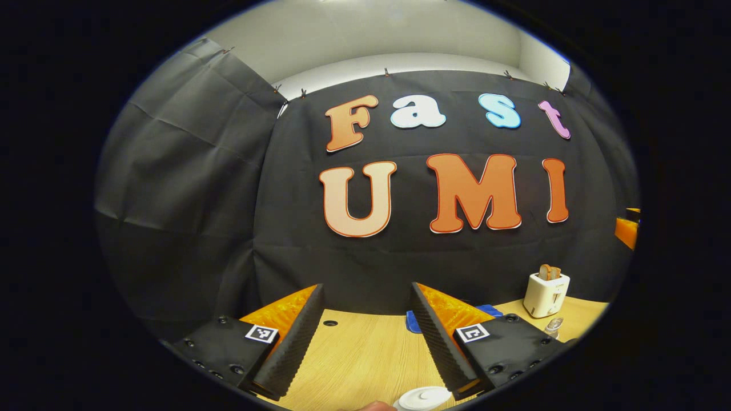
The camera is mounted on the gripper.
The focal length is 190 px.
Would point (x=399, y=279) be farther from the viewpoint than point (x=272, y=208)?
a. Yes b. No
b
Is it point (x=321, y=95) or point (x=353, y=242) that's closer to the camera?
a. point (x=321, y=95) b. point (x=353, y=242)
b
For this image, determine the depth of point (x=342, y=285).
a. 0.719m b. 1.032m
a
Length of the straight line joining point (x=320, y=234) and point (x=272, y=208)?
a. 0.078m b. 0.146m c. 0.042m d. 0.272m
d
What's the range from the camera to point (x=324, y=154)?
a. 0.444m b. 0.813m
b
